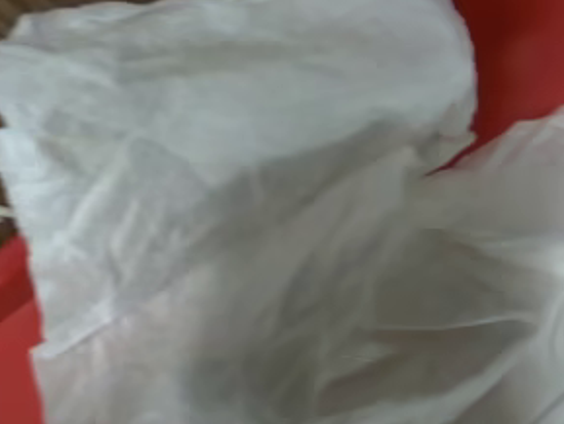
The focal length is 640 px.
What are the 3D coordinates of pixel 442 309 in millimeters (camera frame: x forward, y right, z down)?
(106, 25, 16)

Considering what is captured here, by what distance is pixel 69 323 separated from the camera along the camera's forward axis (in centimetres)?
9.6

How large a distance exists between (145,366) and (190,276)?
0.016 m

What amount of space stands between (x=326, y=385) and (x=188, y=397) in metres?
0.023

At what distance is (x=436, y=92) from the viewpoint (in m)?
0.103

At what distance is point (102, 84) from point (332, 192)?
4.1 centimetres

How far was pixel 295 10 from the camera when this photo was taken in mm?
92

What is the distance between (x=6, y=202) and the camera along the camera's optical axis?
115 mm

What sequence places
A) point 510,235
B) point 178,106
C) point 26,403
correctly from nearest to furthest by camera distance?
point 178,106
point 510,235
point 26,403

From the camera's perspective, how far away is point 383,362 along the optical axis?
0.341 feet

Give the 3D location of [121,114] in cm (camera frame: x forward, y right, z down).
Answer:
(8.5, -2.2, -1.3)

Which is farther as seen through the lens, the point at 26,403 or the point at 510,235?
the point at 26,403

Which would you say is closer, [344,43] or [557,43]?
[344,43]

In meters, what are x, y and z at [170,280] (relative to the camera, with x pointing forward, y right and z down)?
(0.100, -0.018, 0.011)

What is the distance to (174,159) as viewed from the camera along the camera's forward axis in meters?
0.092

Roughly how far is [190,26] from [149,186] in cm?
2.3

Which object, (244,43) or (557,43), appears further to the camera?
(557,43)

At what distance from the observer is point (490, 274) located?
10.8 centimetres

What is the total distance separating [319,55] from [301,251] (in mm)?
30

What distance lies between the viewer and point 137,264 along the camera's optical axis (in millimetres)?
97

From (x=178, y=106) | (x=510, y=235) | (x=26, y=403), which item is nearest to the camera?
(x=178, y=106)

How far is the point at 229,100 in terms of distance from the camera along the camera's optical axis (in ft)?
0.296
